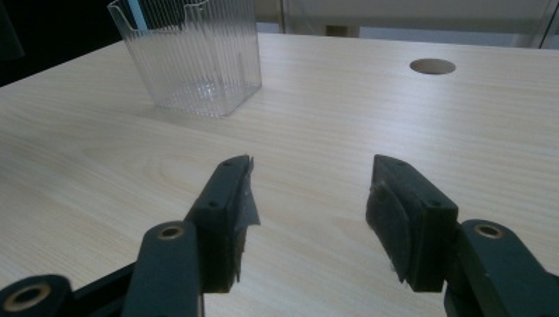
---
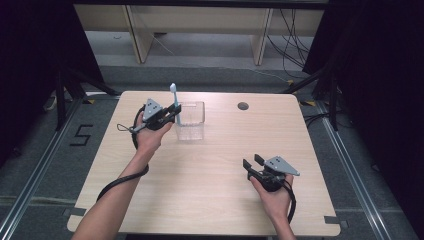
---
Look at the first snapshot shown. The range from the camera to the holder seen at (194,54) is 27 centimeters.
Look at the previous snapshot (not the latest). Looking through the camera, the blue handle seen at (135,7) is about 30 centimeters away.
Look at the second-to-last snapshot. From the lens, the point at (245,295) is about 16 centimeters away.
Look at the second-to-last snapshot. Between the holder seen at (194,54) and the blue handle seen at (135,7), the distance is 9 centimeters.
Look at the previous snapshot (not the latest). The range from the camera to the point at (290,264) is 17 centimeters.
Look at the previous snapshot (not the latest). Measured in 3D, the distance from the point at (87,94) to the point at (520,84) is 49 centimeters.
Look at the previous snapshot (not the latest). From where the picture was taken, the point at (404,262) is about 8 centimeters away.
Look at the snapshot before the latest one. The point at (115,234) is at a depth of 20 centimeters.
